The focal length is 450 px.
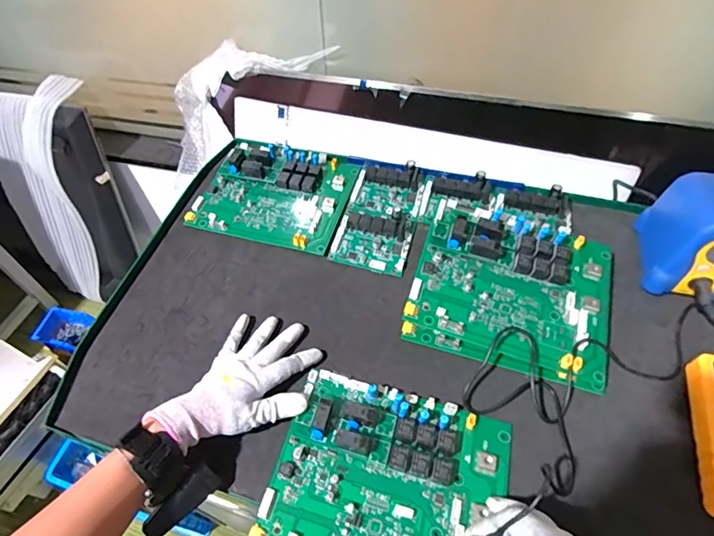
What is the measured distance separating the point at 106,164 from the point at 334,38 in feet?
2.405

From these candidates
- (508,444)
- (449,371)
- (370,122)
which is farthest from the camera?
(370,122)

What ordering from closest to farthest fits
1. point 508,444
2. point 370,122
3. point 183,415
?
1. point 183,415
2. point 508,444
3. point 370,122

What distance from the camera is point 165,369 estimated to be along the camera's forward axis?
478 millimetres

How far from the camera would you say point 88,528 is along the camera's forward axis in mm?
303

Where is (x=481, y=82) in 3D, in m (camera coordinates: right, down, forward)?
(0.250, -0.376, 0.934)

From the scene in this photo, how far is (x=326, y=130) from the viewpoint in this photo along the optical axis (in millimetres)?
976

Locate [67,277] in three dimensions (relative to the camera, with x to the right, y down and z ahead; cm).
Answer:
(-98.9, 3.1, 145.5)

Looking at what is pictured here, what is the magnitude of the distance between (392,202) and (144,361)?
0.369 metres

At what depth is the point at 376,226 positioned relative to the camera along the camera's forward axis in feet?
1.913

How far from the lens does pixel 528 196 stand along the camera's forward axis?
1.974 feet

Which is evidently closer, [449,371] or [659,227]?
[449,371]

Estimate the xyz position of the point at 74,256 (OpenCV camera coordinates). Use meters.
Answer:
(-0.936, -0.038, 1.414)

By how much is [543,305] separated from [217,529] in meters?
1.045

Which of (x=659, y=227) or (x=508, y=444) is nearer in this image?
(x=508, y=444)

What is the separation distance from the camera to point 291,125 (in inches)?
39.23

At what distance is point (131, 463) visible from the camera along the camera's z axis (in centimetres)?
34.1

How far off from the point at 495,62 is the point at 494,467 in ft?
2.620

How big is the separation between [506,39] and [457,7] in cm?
11.7

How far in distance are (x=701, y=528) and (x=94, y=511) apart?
48.4 cm

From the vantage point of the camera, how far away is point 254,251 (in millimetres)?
572

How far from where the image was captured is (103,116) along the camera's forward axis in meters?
1.185

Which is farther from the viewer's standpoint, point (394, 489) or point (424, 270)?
point (424, 270)
